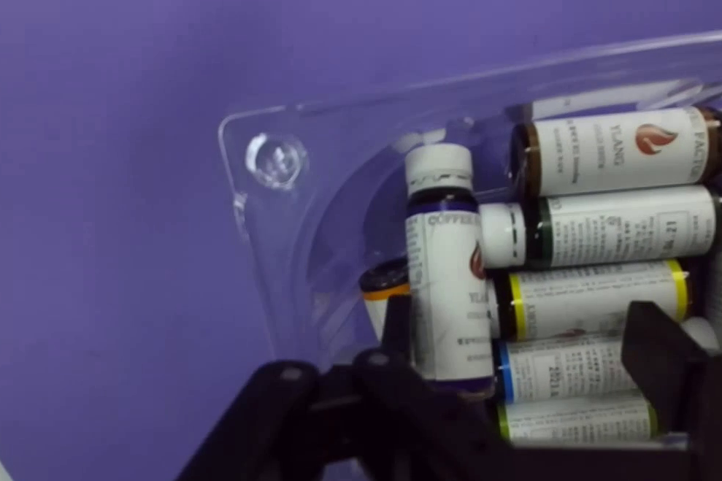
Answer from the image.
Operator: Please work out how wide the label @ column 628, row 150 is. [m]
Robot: ~0.02 meters
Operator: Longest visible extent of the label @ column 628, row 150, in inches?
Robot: ~2 inches
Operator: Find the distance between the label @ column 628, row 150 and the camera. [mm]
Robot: ~159 millimeters
